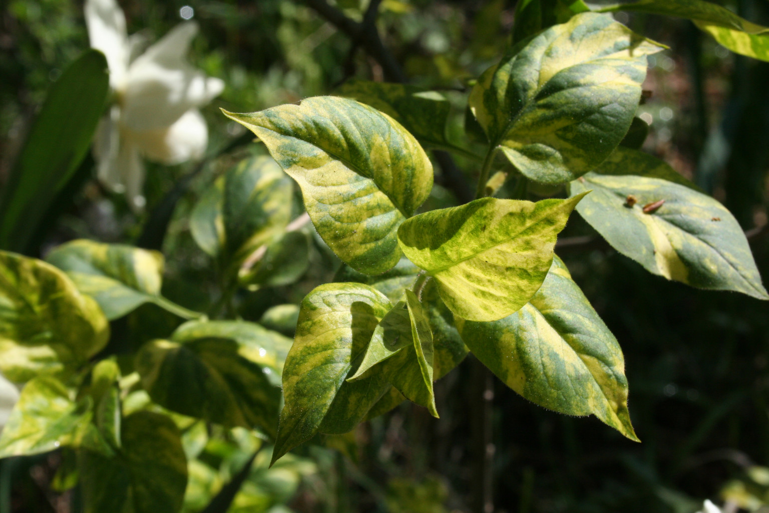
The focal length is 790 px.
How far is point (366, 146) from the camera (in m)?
0.24
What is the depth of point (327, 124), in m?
0.23
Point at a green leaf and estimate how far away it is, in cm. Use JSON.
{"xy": [348, 173], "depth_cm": 23.7}
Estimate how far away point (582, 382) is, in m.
0.23
